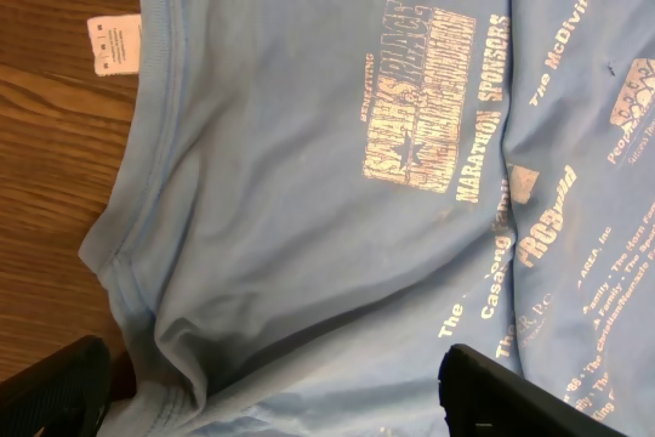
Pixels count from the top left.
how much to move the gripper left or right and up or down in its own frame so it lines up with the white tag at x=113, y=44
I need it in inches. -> left: 3.0in, up: 2.6in
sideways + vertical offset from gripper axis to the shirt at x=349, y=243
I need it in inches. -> right: 1.6in, down: 1.3in
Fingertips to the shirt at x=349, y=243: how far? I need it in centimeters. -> 12.7cm
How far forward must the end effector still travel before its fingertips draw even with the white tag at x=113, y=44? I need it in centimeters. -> 13.2cm
